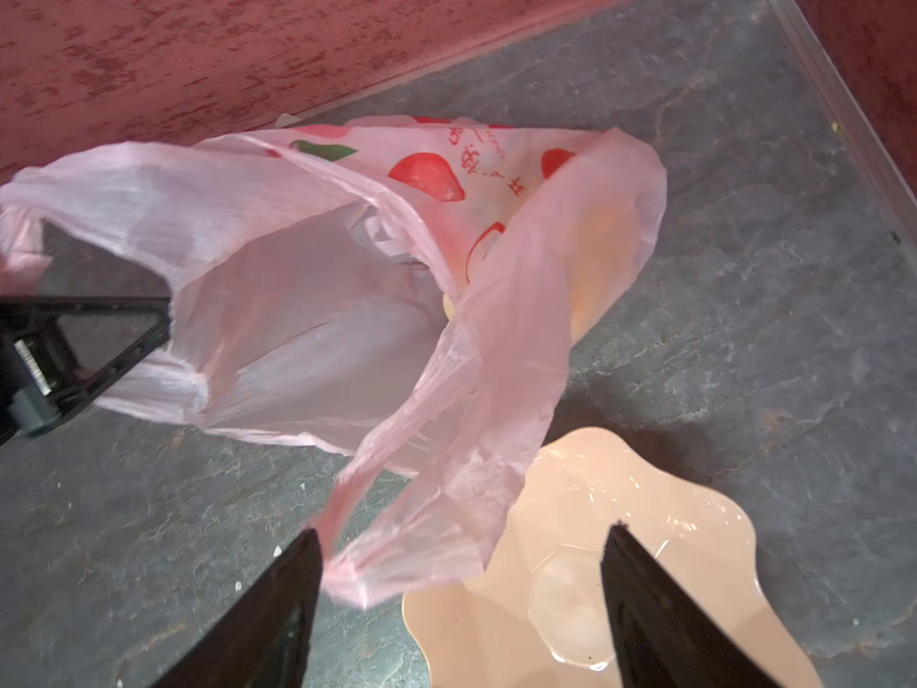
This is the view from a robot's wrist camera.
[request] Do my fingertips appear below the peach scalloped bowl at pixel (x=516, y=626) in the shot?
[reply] no
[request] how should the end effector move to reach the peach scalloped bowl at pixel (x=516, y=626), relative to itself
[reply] 4.9 centimetres right, then 24.8 centimetres down, then 11.6 centimetres forward
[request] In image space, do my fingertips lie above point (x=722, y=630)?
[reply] yes
